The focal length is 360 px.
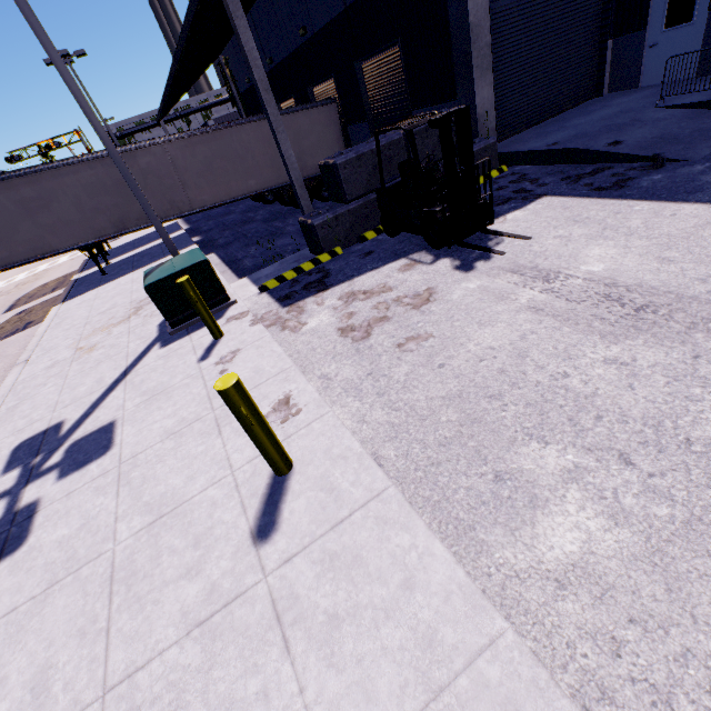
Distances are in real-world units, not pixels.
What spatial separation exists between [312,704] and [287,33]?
2272cm

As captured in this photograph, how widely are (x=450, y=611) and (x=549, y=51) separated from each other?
1492cm

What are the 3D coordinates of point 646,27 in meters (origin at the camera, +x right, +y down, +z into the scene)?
(8.82, -9.97, 10.80)

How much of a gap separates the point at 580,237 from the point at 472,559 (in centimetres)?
552

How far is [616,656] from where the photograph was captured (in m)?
2.00

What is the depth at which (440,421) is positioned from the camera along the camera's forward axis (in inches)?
145

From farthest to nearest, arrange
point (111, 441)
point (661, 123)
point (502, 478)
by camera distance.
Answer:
point (661, 123), point (111, 441), point (502, 478)

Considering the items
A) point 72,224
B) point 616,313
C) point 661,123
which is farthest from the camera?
point 72,224

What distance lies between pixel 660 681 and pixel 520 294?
4.15m

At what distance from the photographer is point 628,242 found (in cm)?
530

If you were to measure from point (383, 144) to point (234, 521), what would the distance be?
8.45 metres

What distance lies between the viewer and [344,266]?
7.90m

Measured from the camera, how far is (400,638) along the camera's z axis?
7.32 ft

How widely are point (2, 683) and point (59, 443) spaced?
128 inches

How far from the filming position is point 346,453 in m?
3.52

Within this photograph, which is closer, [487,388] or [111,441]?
[487,388]

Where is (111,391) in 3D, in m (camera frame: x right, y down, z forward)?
(-4.17, 0.62, 6.08)

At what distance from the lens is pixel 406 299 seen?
19.4 feet

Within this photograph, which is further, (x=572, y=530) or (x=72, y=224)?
(x=72, y=224)

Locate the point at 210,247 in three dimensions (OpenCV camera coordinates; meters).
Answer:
(-6.25, -4.67, 15.33)

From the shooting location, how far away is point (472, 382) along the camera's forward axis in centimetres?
398

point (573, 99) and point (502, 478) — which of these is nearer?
point (502, 478)

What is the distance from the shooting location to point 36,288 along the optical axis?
18547 mm
